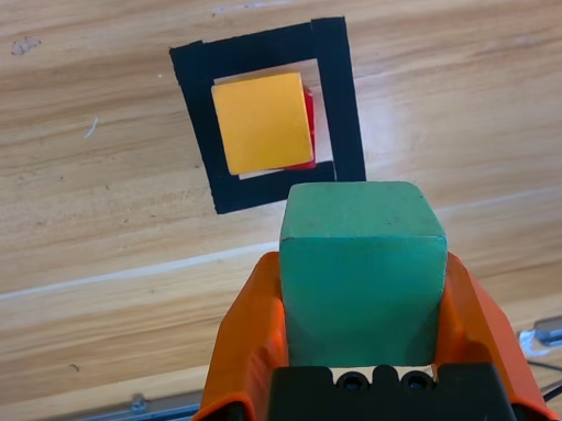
Q1. How wide is the yellow cube near (262, 120) from the gripper's point of view? [cm]
A1. 3.9

Q2. In the actual world, the green cube near (361, 272) is how far from the yellow cube near (262, 120)? [cm]
A2. 10.6

Q3. which one is more distant the green cube near (361, 272) or the yellow cube near (262, 120)
A3. yellow cube

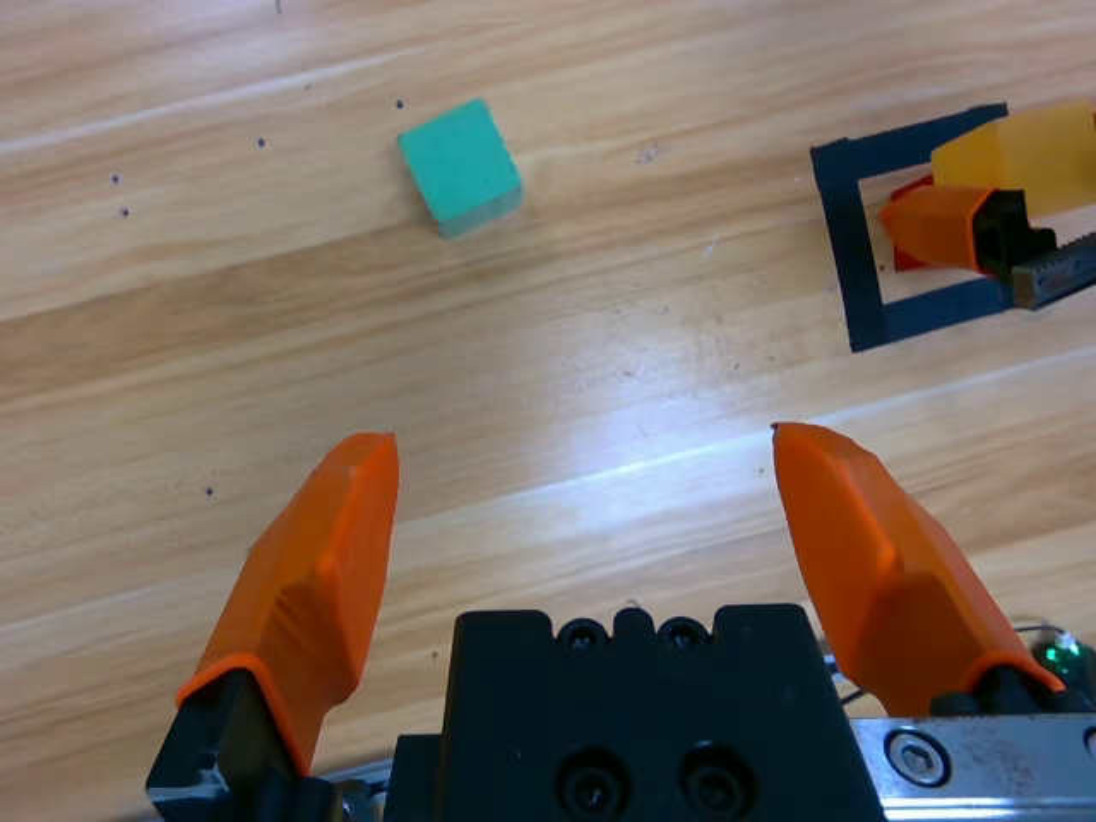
Q4. How wide is the green cube from the gripper's point of view? [cm]
A4. 4.1

Q5. In the actual world, the square near (857, 257) is how far from the green cube near (459, 163)? [cm]
A5. 19.9

Q6. which one is more distant the green cube or the square
A6. square

